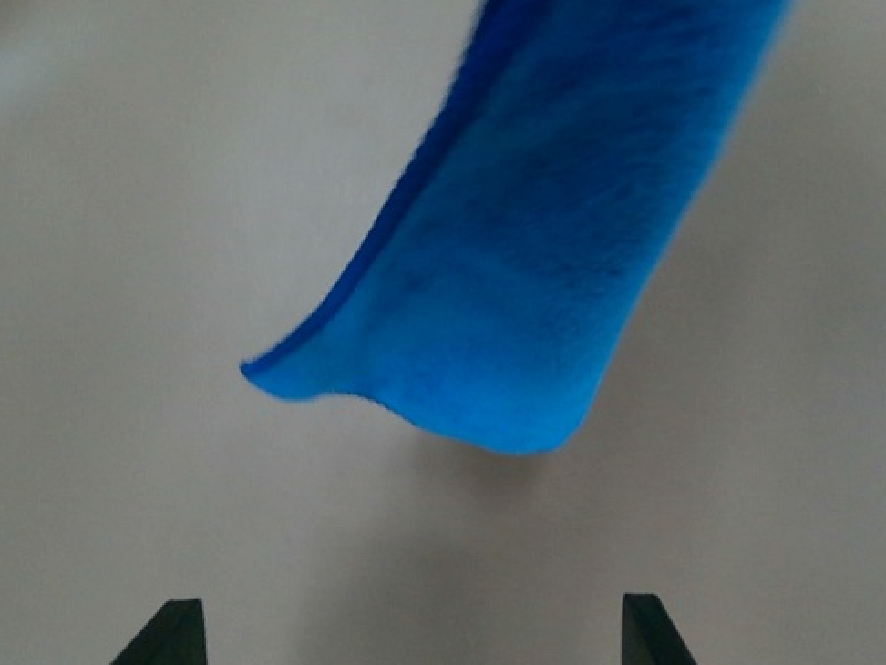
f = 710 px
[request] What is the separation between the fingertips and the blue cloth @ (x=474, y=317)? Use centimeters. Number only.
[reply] 9.4
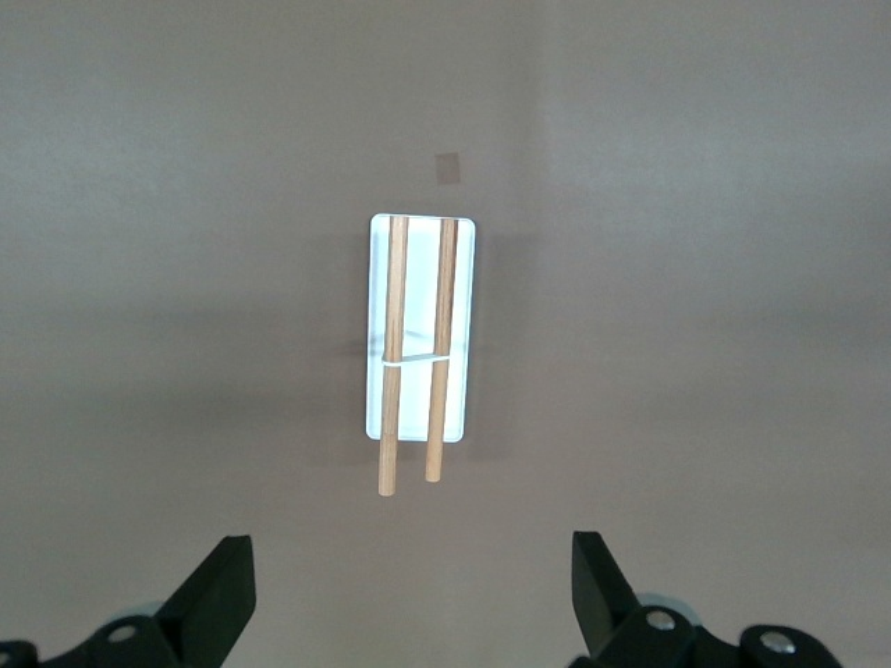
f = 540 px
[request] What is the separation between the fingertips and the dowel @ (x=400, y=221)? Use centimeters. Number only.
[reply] 29.8
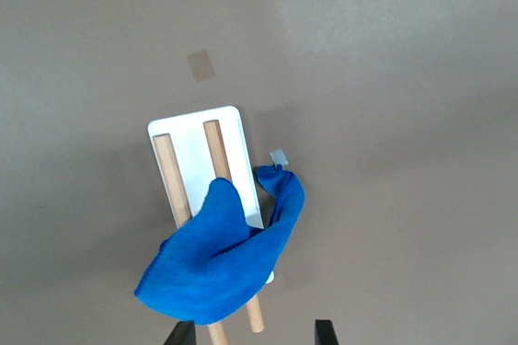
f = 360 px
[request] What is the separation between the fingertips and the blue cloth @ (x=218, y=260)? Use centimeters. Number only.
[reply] 16.1
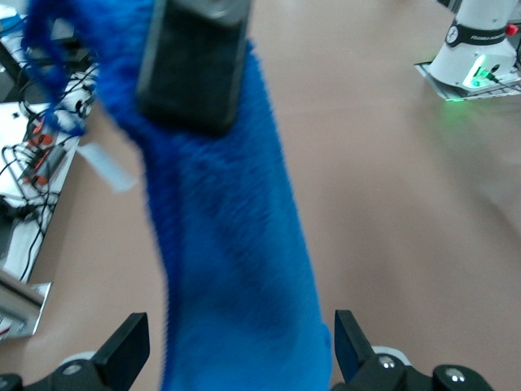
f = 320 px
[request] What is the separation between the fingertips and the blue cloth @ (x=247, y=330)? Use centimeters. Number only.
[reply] 2.6
